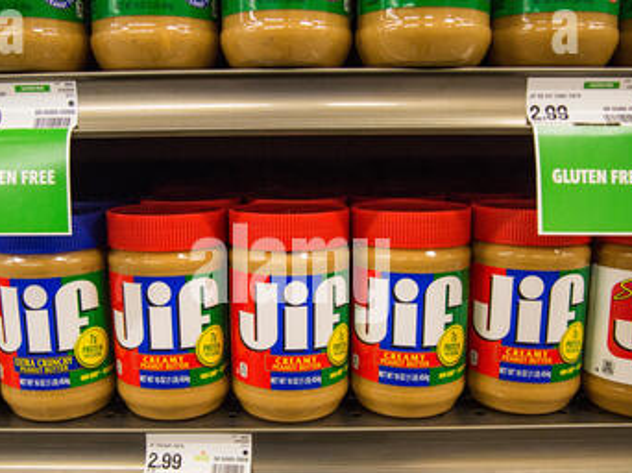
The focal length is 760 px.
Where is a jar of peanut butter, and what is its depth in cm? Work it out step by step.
Location: (289, 309)
Edge pixels: (289, 204), (289, 422)
Span in pixels = 422 − 204 = 218 px
Real span ≈ 13.2 cm
Distance from the camera = focal length × real span / span in pixels = 760 × 13.2 / 218 = 46.0 cm
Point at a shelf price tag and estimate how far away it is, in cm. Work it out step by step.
Location: (594, 156)
Edge pixels: (573, 78), (614, 233)
Span in pixels = √((614 − 573)² + (233 − 78)²) = 160 px
Real span ≈ 9.1 cm
Distance from the camera = focal length × real span / span in pixels = 760 × 9.1 / 160 = 43.2 cm
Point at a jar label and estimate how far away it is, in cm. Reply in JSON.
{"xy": [50, 331], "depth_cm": 47.0}
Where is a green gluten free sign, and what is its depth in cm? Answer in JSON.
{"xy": [10, 181], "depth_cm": 43.7}
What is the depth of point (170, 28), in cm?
44.3
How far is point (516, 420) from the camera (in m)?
0.482
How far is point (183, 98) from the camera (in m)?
0.441
